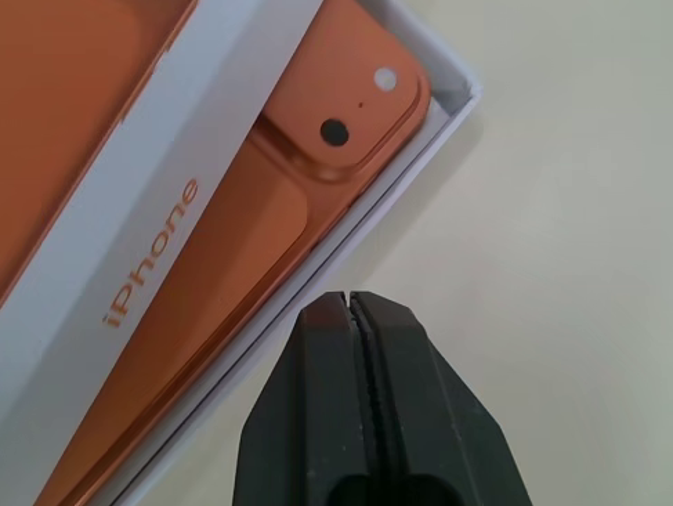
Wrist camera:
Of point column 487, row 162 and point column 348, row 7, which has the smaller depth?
point column 348, row 7
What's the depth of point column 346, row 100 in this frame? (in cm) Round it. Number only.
14
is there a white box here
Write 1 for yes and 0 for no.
1
